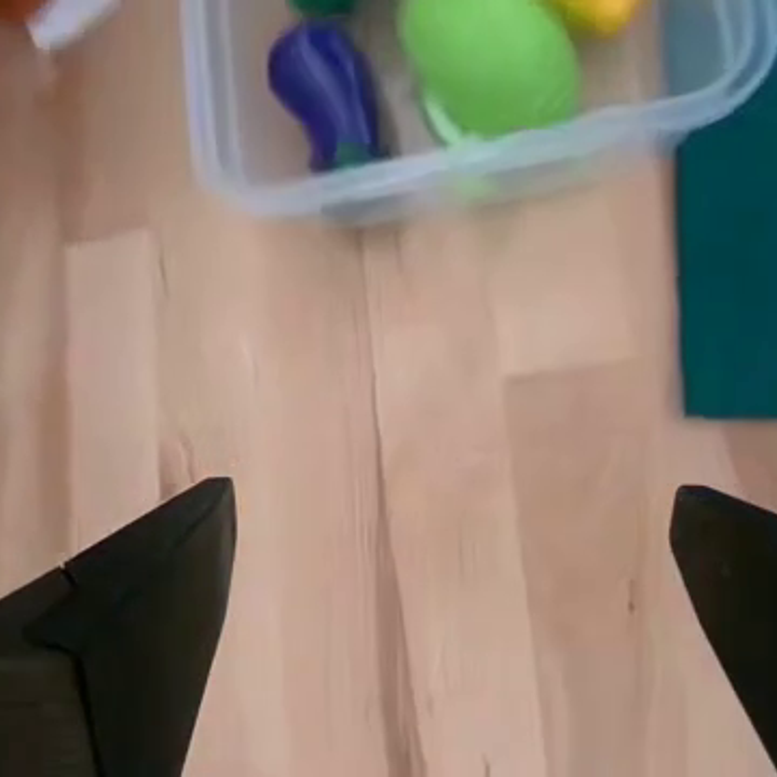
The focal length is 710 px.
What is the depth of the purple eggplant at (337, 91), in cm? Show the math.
Physical size ≈ 3.2 cm
Edges: (294, 114), (372, 73)
Size in the image = √((372 − 294)² + (114 − 73)²) = 88 px
Depth = focal length × physical size / size in the image = 710 × 3.2 / 88 = 25.8 cm
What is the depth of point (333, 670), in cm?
25.6
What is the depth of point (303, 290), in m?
0.279
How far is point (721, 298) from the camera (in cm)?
24.0
